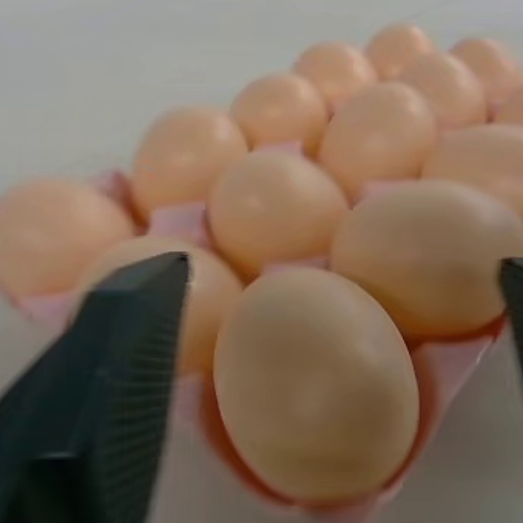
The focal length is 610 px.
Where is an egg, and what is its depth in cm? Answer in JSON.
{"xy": [315, 381], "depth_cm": 10.5}
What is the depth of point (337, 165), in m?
0.187
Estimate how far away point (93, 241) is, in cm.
15.6
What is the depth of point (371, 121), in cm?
18.8
